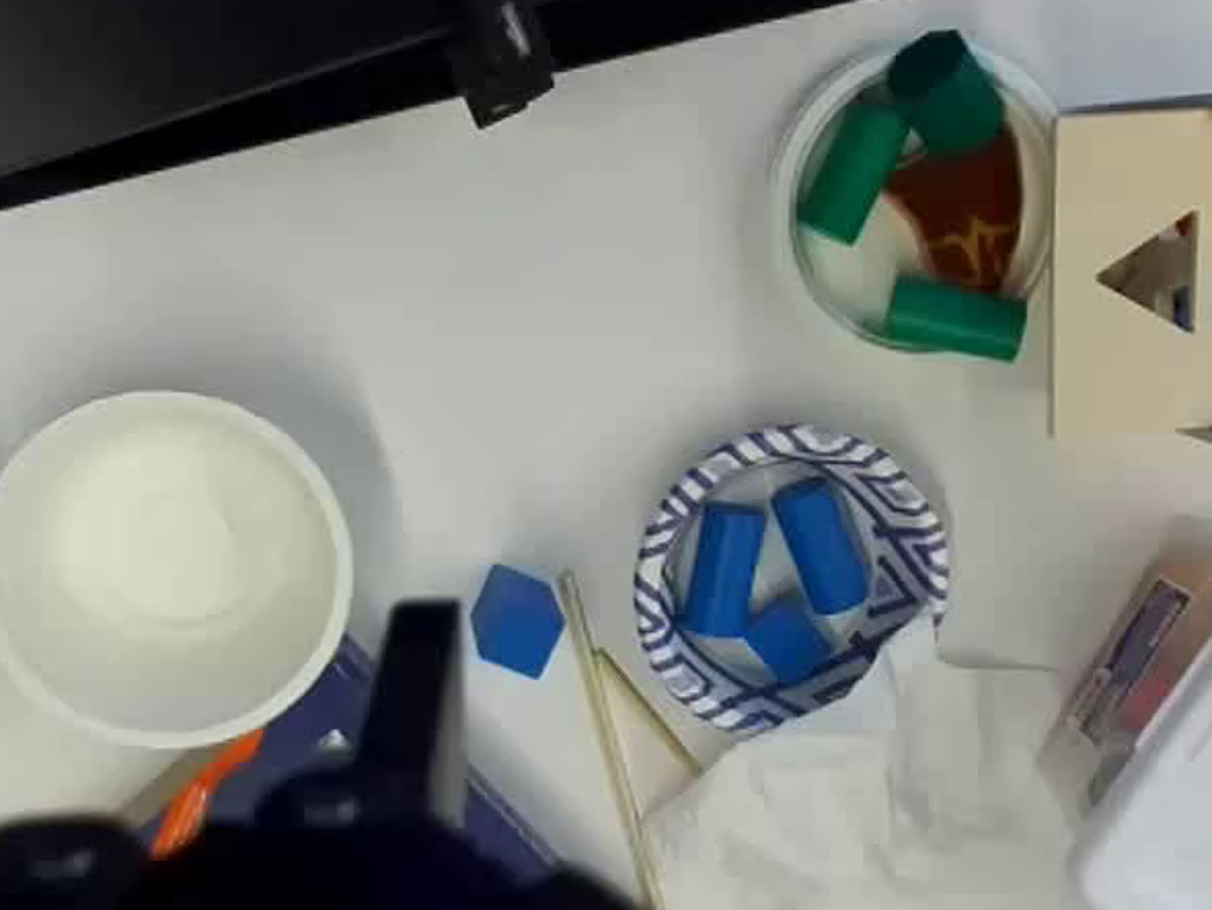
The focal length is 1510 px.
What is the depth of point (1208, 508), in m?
0.766
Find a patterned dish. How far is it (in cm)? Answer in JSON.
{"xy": [707, 674], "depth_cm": 72.8}
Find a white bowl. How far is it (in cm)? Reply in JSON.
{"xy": [161, 537], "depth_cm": 68.2}
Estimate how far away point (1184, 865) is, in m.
0.629
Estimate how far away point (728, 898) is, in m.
0.758
